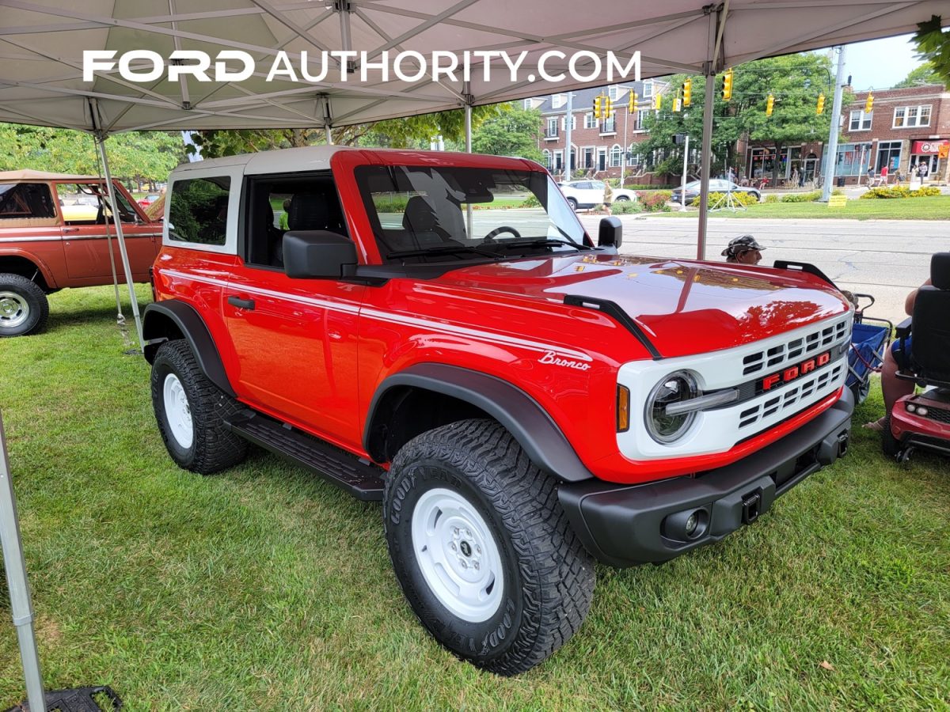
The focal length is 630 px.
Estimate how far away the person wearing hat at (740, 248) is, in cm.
519.5
